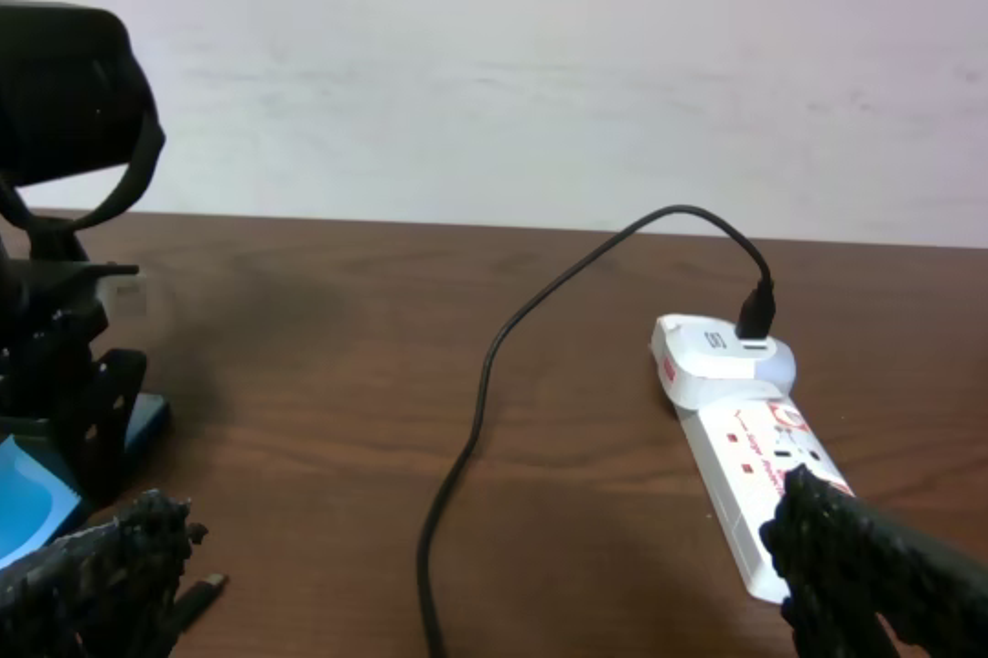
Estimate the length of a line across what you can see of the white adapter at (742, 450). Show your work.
Actual size ~ 6.5 cm
Opposite edges: (699, 468), (805, 424)
Size in pixels = sqrt((805 - 699)**2 + (468 - 424)**2) = 115 px
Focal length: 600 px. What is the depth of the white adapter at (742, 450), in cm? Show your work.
Depth = focal length * actual size / size in pixels = 600 * 6.5 / 115 = 33.9 cm
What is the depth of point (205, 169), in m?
0.598
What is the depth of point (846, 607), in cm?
7.2
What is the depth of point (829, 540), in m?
0.078
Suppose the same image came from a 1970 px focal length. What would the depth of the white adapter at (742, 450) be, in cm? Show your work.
Depth = focal length * actual size / size in pixels = 1970 * 6.5 / 115 = 111.3 cm
